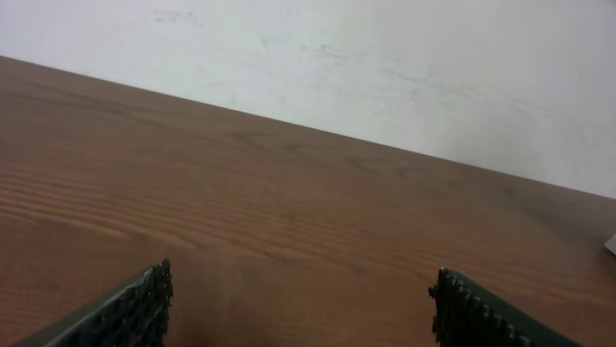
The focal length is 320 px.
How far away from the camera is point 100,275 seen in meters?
0.256

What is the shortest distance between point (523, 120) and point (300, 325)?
2.151ft

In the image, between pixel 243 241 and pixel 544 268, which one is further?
pixel 544 268

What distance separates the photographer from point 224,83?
576 millimetres

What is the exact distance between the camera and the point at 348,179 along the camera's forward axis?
49.9 cm

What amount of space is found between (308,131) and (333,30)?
184 mm

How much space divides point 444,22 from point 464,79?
118mm

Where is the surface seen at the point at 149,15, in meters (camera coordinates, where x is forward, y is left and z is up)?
(0.510, 0.256, 0.256)

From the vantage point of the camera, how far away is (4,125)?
1.239 ft

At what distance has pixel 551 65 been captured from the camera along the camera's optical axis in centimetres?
60.6

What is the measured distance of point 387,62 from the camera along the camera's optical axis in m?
0.578

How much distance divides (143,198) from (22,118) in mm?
213

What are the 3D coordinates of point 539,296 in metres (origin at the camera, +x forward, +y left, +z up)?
(0.389, -0.288, -0.153)

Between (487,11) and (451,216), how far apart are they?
1.192 feet

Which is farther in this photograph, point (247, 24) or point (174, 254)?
point (247, 24)

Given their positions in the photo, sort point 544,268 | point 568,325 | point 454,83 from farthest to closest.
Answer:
point 454,83, point 544,268, point 568,325

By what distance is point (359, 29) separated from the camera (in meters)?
0.545

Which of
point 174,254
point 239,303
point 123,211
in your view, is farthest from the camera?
point 123,211

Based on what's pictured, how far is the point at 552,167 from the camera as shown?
735 millimetres

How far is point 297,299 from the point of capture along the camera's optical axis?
0.949 feet

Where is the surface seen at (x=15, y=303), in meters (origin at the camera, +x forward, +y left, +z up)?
(0.223, 0.206, -0.091)

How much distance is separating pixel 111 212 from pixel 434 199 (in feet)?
1.495

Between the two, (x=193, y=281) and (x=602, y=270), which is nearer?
(x=193, y=281)
